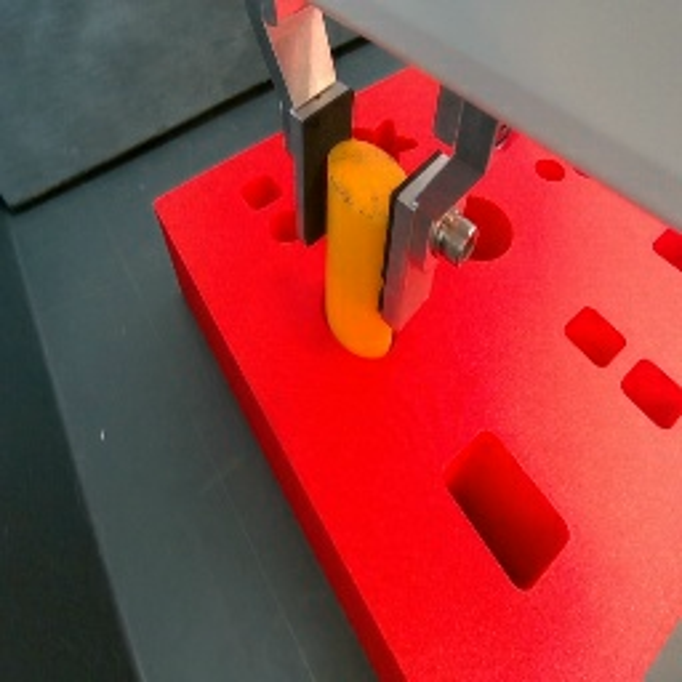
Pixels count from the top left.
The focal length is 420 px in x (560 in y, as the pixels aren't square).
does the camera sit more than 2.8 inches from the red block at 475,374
Yes.
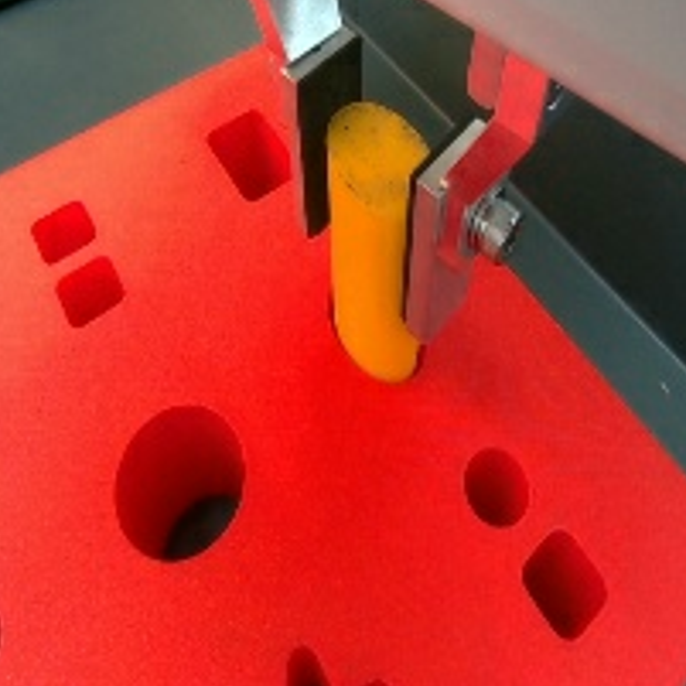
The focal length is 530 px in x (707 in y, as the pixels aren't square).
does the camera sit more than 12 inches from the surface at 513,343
No.
